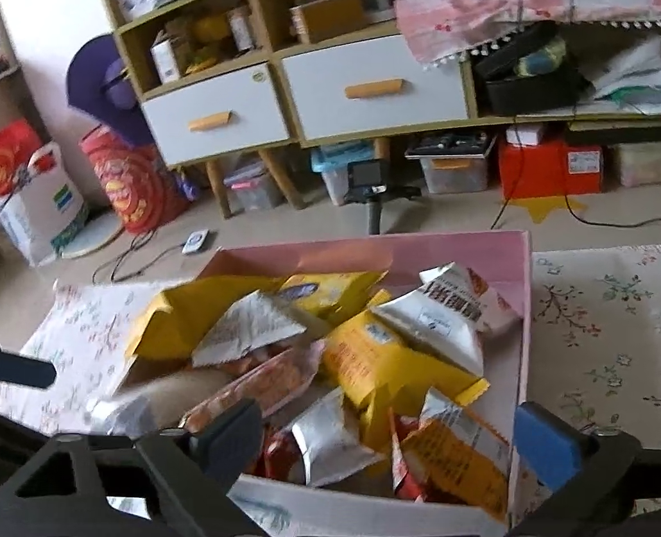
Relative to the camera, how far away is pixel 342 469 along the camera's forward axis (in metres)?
0.202

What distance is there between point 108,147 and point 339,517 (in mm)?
1327

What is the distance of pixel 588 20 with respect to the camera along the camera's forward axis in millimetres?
712

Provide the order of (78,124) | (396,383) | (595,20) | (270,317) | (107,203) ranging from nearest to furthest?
1. (396,383)
2. (270,317)
3. (595,20)
4. (78,124)
5. (107,203)

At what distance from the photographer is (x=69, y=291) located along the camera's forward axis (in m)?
0.520

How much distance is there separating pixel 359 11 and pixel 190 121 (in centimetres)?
47.0

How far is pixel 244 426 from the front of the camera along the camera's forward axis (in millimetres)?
114

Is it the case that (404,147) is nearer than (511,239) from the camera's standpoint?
No

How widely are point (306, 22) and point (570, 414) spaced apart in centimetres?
88.2

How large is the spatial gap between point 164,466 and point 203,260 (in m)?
1.109

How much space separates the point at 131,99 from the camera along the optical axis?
3.730 ft

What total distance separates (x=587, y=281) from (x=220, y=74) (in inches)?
36.63

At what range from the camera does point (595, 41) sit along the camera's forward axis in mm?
801

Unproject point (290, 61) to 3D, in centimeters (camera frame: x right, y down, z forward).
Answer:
(-9.3, -43.3, 93.1)

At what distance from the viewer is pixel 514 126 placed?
3.018ft

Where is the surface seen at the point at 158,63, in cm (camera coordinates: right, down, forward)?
(-43.2, -50.0, 103.7)

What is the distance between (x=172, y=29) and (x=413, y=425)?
1152 mm

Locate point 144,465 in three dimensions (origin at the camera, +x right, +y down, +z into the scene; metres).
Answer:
(-0.036, 0.036, 0.079)

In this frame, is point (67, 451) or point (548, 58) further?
point (548, 58)

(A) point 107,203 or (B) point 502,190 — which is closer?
(B) point 502,190

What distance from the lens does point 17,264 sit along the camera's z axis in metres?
1.649

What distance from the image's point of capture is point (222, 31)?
3.535 ft

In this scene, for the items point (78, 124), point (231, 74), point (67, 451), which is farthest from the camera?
point (78, 124)
